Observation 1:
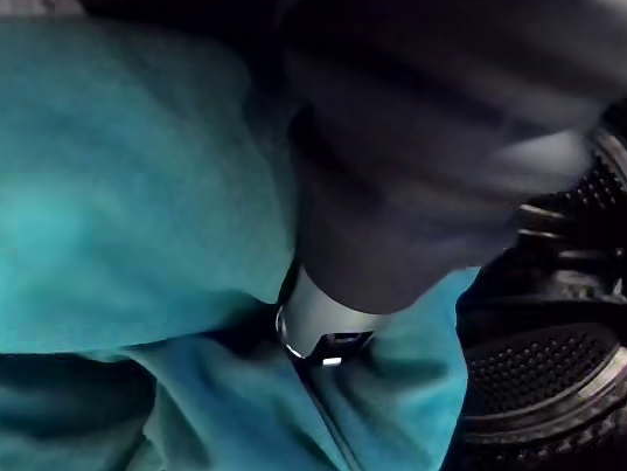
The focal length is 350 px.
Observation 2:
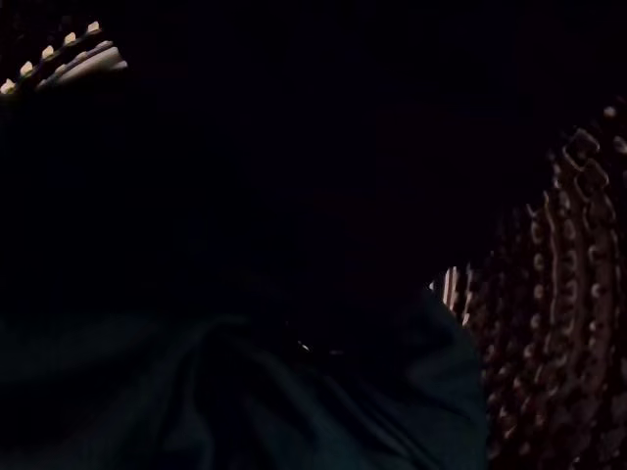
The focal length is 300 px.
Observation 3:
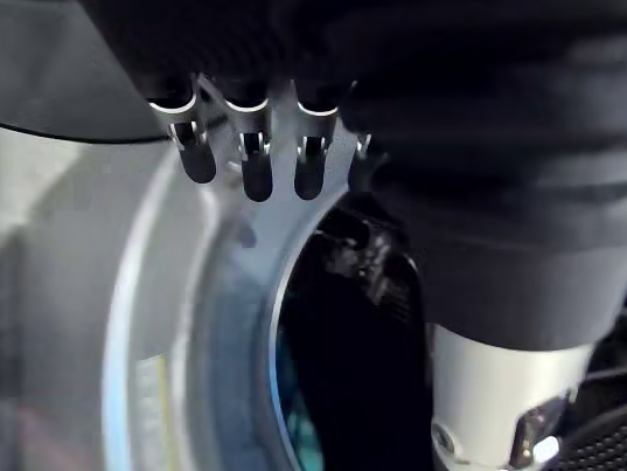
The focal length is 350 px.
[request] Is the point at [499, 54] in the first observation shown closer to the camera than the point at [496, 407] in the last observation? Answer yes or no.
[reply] Yes
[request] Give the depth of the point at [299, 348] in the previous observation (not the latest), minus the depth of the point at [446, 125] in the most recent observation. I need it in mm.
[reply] 30
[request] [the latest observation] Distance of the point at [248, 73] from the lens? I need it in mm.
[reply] 81
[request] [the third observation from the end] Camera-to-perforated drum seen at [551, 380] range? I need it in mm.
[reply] 474
